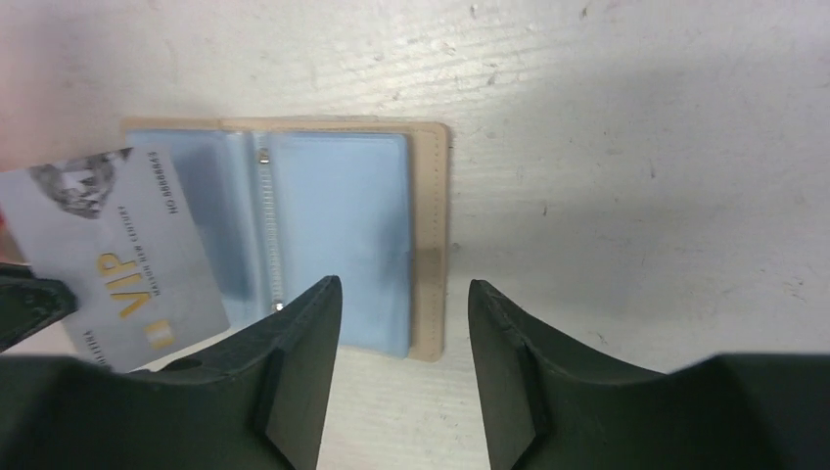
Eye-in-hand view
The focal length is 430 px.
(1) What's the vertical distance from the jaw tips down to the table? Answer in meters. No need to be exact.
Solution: 0.03 metres
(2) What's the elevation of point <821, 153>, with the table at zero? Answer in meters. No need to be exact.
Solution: 0.00 metres
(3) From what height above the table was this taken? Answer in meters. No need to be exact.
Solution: 0.16 metres
